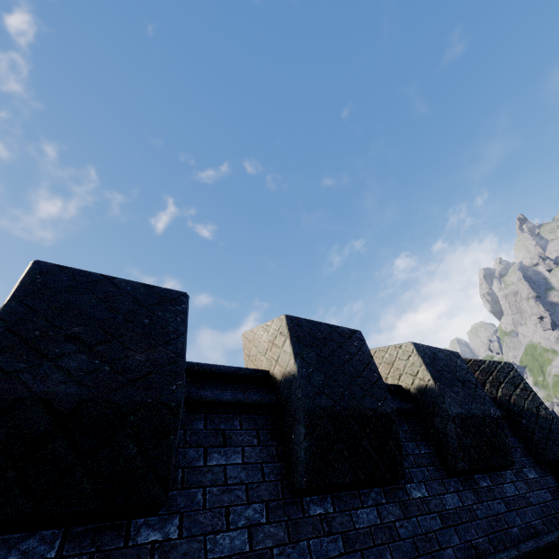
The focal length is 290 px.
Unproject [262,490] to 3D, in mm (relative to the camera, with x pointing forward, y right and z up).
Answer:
(2621, -151, -1925)

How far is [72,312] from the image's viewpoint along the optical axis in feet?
7.61

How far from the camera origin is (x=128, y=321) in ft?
8.23

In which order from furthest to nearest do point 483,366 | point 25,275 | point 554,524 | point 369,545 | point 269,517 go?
point 483,366 → point 554,524 → point 369,545 → point 269,517 → point 25,275

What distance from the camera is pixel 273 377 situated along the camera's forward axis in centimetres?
348

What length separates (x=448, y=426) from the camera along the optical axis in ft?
13.1

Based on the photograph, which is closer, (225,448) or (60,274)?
(60,274)

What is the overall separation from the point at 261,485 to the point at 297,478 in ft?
1.10

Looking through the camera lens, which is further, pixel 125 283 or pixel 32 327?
pixel 125 283

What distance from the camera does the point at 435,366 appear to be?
15.1 feet

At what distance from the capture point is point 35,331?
2.09 metres

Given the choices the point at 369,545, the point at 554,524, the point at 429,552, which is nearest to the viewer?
the point at 369,545

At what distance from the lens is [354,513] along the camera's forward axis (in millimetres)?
2896

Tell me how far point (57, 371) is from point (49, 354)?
0.48ft

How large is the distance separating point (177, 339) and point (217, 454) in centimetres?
111

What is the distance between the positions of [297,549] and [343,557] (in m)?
0.48

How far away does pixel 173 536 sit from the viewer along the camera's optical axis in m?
2.12

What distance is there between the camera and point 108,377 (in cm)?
213

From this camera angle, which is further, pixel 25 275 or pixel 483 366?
pixel 483 366

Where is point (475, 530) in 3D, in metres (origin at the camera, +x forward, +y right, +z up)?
(3.49, 2.38, -3.05)

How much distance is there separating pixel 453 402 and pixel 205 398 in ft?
11.7

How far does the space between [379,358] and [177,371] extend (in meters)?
3.96

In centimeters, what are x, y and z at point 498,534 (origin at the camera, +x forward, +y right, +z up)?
(363, 275, -321)
